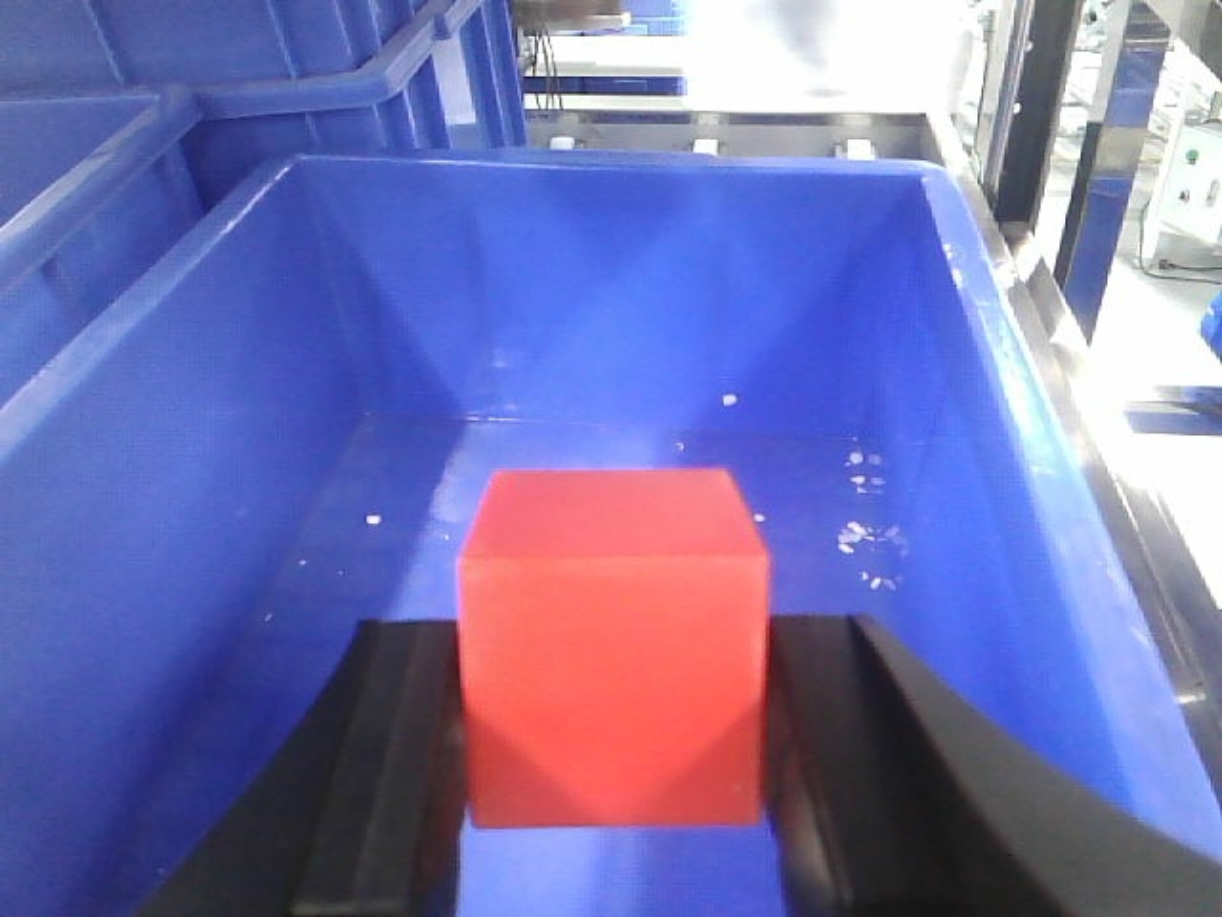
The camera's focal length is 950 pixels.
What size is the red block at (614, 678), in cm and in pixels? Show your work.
Actual size ≈ 4.5 cm
Edges: (612, 473), (616, 824)
Apparent size = √((616 − 612)² + (824 − 473)²) = 351 px
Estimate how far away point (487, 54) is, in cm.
72.4
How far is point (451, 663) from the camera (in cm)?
10.5
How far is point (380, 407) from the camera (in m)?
0.594
